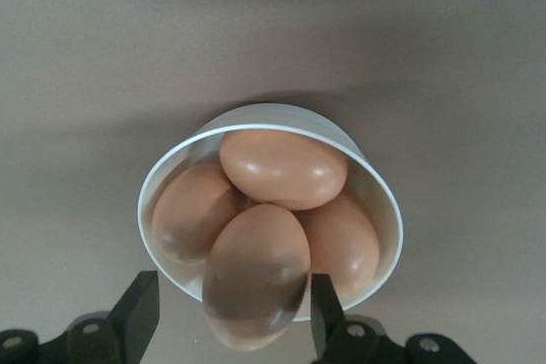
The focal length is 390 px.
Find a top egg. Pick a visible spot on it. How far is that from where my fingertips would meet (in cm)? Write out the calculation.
Where the fingertips would meet: at (237, 292), depth: about 16.4 cm
Top egg: at (255, 274), depth: about 14.8 cm
Ahead = object depth - fingertip depth = 14.8 - 16.4 = -1.6 cm
Right of the fingertips: about 0.8 cm
Down from the fingertips: about -1.3 cm
Straight-line distance = sqrt(ahead^2 + right^2 + down^2) = sqrt((-1.6)^2 + 0.8^2 + (-1.3)^2) = 2.2 cm
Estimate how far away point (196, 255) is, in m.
0.178
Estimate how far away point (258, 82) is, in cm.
18.5
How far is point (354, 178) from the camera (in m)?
0.189
